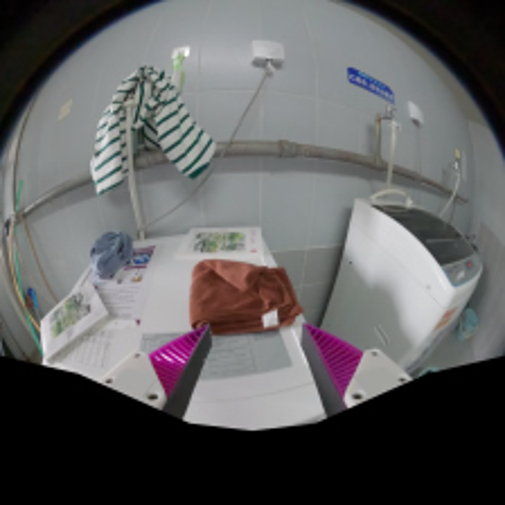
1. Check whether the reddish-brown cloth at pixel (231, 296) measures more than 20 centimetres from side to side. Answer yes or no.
no
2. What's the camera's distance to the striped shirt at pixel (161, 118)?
32.7 centimetres
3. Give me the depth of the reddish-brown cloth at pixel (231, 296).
34.2 centimetres
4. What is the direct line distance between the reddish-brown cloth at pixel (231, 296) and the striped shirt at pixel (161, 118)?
41.2 centimetres
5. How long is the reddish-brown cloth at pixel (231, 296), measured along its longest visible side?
19.3 centimetres
